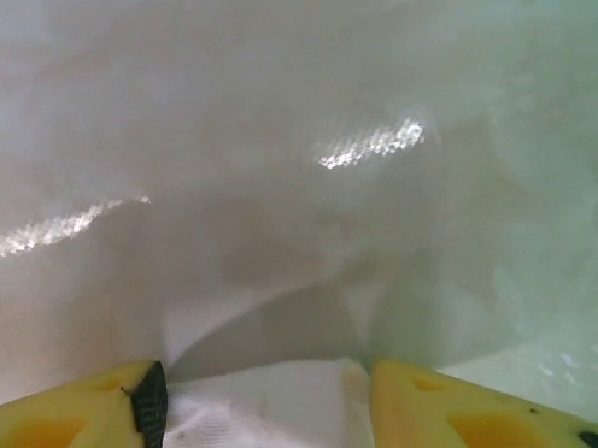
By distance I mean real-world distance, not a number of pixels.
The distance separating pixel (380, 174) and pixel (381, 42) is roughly 1 inch.
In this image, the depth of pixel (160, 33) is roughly 3 inches.
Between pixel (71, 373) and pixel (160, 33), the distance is 3 inches.
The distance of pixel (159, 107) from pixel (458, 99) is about 2 inches.
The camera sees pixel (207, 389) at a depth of 4 inches.
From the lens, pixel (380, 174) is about 3 inches away.
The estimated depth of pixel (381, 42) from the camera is 3 inches.
